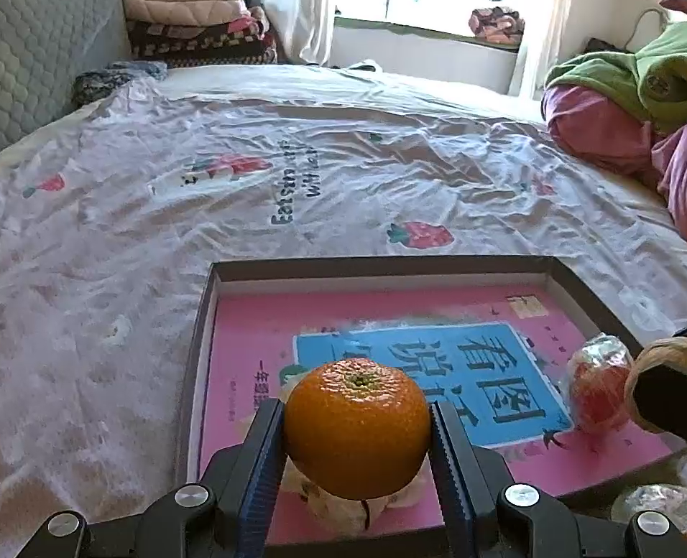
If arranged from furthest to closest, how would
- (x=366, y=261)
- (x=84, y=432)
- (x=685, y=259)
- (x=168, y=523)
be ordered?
(x=685, y=259) > (x=366, y=261) > (x=84, y=432) > (x=168, y=523)

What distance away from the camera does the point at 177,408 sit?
245 mm

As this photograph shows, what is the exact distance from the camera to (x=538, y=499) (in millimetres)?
73

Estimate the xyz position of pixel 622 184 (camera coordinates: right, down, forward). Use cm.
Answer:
(55.2, -19.4, 74.5)

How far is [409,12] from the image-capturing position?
2.98 metres

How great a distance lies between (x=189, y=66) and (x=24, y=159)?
1.25 meters

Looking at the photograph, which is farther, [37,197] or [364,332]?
[37,197]

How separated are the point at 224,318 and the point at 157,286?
0.223 ft

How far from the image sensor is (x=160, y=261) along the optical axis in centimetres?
36.5

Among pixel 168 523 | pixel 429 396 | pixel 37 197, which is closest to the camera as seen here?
pixel 168 523

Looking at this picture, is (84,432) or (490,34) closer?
(84,432)

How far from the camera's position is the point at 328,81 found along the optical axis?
4.192 ft

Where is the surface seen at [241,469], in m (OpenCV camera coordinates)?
(-0.022, 0.041, 0.088)

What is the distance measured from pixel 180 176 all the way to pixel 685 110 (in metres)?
0.90

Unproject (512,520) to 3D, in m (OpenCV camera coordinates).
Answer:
(0.032, 0.046, 0.071)

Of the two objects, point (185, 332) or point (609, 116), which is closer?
point (185, 332)

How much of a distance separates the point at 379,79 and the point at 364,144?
908 millimetres

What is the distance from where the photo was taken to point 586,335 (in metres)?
0.32

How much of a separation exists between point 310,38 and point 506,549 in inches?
103.30

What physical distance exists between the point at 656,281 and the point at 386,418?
0.48 meters

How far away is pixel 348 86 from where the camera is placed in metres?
1.24

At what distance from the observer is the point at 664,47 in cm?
70.2

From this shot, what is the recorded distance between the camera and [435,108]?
1075 mm
